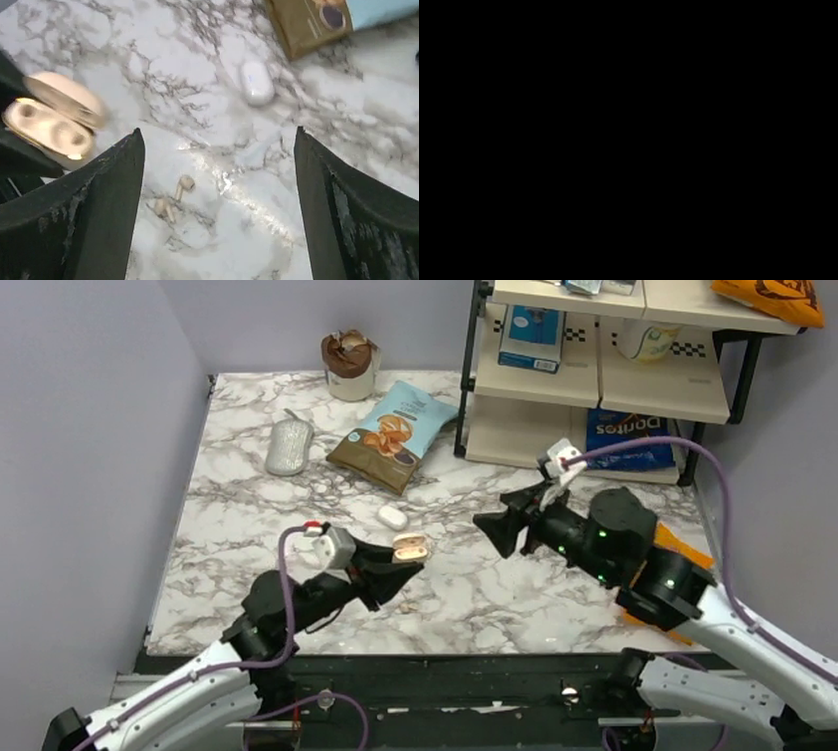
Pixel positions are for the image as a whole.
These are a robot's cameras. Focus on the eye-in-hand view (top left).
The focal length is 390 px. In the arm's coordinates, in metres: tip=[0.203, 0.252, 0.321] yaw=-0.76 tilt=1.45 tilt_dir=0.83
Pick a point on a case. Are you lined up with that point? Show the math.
Case: pixel (47, 123)
Going straight down, the gripper lands at: (268, 271)
Error right in the image ≈ -0.110 m
Error up in the image ≈ 0.045 m
Image right, in the arm's axes = (cos(yaw), sin(yaw)) = (cos(-0.76), sin(-0.76)) = (0.725, -0.689)
Image up, in the arm's axes = (-sin(yaw), cos(yaw)) = (0.689, 0.725)
Move = error right × image right + error up × image up = -0.110 × (0.725, -0.689) + 0.045 × (0.689, 0.725) = (-0.049, 0.108) m
New position = tip + move = (0.203, 0.252) + (-0.049, 0.108) = (0.154, 0.360) m
Distance to move = √((-0.049)² + 0.108²) = 0.119 m
Lined up (within 0.02 m)? 0.119 ≥ 0.02, so no
